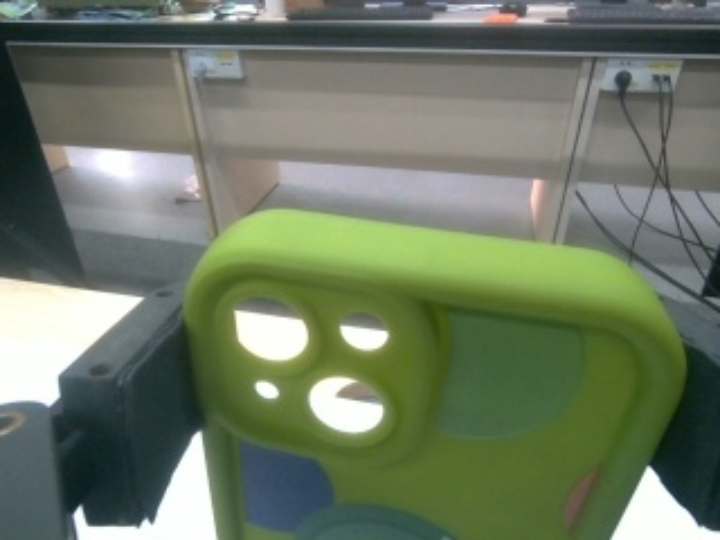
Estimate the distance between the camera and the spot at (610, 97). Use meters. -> 1.311
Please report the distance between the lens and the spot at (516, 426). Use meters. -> 0.080
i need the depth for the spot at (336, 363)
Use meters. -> 0.080
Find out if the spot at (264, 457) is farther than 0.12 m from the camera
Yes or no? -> no
